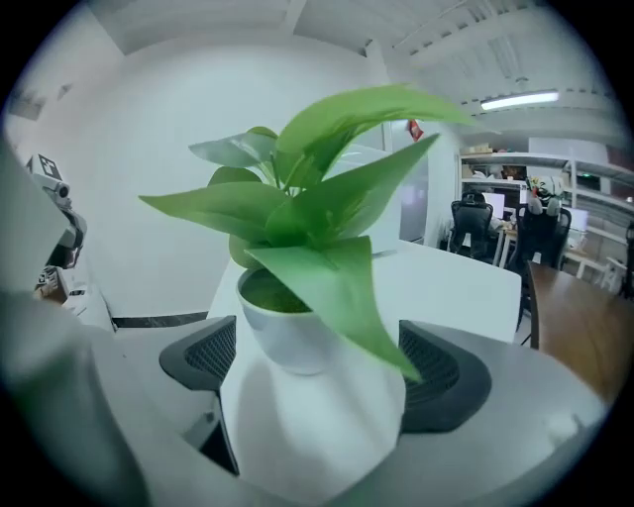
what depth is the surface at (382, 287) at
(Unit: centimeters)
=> Depth: 22.6 cm.
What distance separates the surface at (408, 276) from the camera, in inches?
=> 9.9 in or so.
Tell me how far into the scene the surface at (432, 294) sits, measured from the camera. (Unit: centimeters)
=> 19.1 cm or so.
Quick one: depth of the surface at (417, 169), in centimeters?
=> 76.5 cm or so.
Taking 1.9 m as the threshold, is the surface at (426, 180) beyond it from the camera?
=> No.
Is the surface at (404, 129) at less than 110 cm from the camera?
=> Yes.
